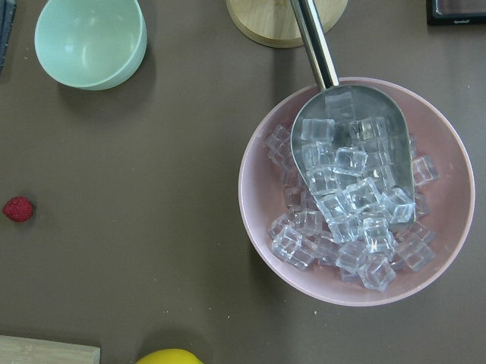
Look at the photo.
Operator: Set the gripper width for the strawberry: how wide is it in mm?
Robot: 32
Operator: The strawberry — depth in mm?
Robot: 428
